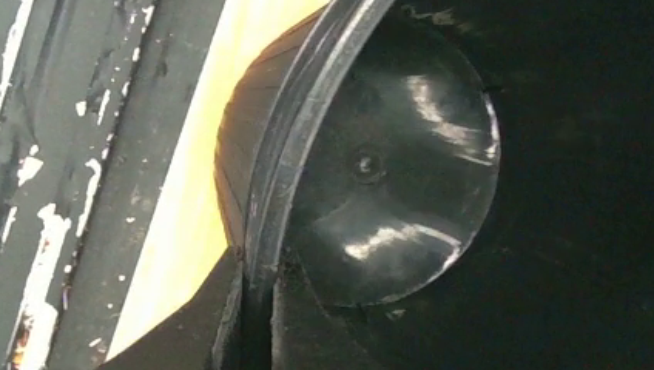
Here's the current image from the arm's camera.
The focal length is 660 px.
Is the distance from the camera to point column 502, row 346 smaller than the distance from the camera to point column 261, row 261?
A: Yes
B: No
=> B
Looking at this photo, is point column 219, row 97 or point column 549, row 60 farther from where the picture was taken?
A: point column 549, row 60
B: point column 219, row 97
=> B
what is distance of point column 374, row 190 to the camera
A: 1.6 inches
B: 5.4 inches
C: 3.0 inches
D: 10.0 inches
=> D
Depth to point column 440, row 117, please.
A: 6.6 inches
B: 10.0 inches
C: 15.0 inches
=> B
